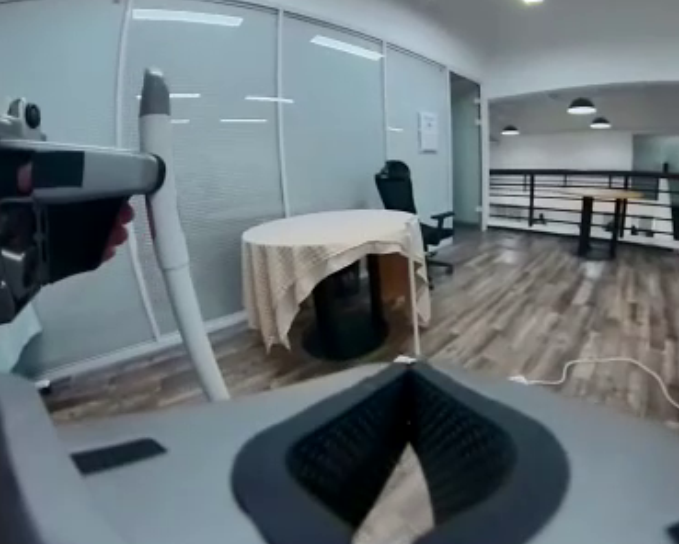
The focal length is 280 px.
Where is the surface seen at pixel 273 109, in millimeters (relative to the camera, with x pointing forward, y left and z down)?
(1888, 545, -1179)

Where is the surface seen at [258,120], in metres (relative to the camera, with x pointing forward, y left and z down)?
(1.860, 0.632, -1.065)

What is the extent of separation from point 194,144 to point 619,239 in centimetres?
469.9

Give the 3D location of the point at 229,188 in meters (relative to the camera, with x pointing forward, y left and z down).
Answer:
(1.901, 0.788, -0.558)

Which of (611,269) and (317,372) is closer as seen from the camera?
(317,372)

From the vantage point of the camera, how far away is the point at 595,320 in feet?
4.473

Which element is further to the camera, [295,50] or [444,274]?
[444,274]

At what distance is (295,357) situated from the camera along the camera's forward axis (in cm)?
170.5

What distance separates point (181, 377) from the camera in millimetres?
1592

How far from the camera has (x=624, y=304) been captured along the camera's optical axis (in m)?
1.390

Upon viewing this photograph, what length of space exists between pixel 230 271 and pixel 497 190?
429.5cm

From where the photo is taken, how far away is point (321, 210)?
7.676 ft

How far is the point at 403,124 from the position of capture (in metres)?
2.584

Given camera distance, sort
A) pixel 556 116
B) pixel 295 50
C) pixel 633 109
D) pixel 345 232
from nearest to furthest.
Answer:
pixel 345 232 < pixel 295 50 < pixel 633 109 < pixel 556 116

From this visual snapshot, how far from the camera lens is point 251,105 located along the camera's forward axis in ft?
5.905

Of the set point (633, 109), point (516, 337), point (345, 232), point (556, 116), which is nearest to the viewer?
point (345, 232)

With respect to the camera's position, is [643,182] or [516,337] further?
[643,182]

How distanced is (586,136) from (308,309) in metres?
5.126

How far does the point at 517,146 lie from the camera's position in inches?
166.83

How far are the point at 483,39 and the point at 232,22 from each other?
369.9 cm

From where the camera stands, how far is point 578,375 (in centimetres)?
104.1

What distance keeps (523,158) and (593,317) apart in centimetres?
418.2

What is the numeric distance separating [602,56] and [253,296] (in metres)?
4.467
